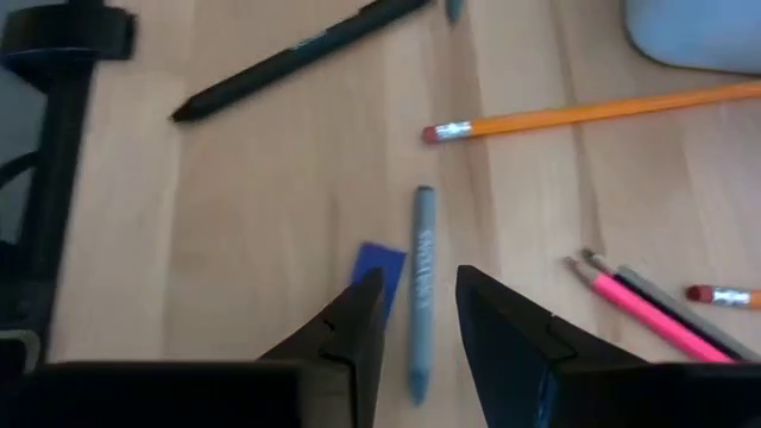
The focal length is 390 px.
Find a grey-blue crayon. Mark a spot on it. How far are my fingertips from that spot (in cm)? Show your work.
Where the fingertips would meet: pixel (419, 282), depth: about 10.9 cm
Grey-blue crayon: pixel (423, 227), depth: about 16.6 cm
Ahead = object depth - fingertip depth = 16.6 - 10.9 = 5.7 cm
Right of the fingertips: about 0.7 cm
Down from the fingertips: about -1.4 cm
Distance = sqrt(ahead^2 + right^2 + down^2) = sqrt(5.7^2 + 0.7^2 + (-1.4)^2) = 5.9 cm
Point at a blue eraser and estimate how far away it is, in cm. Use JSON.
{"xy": [376, 256], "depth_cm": 16.2}
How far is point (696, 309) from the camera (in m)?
0.162
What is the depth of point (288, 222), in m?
0.167
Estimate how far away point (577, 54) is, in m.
0.193
